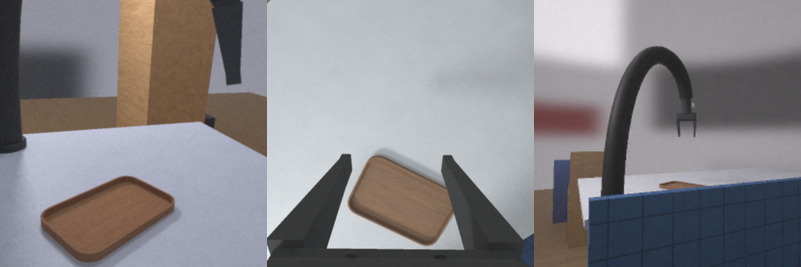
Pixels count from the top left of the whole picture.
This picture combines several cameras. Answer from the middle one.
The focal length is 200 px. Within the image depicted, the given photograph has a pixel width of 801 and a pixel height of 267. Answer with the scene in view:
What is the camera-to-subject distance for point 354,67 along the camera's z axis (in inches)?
15.20

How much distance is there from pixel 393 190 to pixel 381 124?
0.462ft

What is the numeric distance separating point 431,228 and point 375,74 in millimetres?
340

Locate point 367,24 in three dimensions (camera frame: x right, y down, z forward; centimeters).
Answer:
(-6.1, -20.1, 37.3)

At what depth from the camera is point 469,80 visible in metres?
0.390

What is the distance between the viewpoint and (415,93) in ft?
1.292

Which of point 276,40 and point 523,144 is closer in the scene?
point 276,40

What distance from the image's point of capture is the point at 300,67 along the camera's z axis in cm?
38.7

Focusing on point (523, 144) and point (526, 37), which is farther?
point (523, 144)

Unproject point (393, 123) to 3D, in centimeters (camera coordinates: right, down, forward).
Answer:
(-1.4, -2.1, 40.4)

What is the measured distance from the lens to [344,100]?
397 mm

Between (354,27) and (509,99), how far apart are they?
32.4 cm

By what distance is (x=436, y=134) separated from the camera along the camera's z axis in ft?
1.337

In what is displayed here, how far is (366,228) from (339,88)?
0.303m

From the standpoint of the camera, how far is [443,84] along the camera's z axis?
39.1 cm

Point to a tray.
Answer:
(401, 201)

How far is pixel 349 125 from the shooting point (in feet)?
1.328
